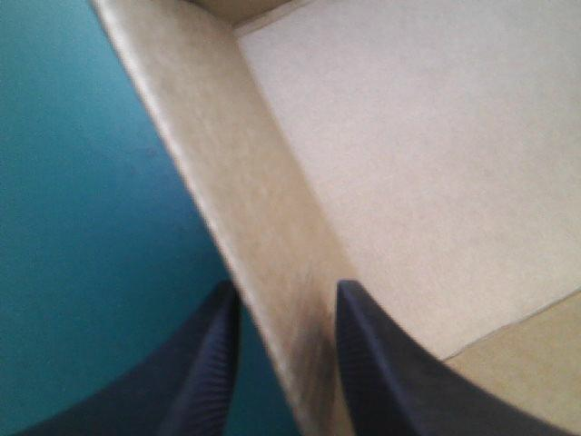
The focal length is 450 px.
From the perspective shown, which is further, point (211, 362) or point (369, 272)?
point (369, 272)

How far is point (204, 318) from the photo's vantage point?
0.094 m

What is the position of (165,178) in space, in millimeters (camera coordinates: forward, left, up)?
(200, 54, 8)

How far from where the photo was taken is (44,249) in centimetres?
19.8

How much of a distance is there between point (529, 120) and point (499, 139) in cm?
1.6

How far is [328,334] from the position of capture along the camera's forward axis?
13.4 cm

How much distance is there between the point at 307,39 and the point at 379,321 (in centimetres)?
14.2

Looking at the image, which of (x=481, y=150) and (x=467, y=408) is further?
(x=481, y=150)

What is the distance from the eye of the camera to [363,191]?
0.203 meters

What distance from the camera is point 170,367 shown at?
3.02 inches

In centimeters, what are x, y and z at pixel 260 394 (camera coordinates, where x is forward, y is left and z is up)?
(20.3, 1.2, -9.0)

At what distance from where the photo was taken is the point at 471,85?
8.01 inches

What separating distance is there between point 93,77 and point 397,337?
169 mm

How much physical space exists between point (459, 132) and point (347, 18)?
0.235 ft

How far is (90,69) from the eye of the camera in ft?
0.639

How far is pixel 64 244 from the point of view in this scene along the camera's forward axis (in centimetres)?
19.8

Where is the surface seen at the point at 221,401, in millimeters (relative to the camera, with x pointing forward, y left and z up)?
(95, 14, -43)

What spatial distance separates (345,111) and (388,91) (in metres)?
0.022

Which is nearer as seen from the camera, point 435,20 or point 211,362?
point 211,362

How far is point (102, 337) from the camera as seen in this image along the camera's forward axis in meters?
0.201

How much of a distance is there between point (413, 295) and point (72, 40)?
7.42 inches
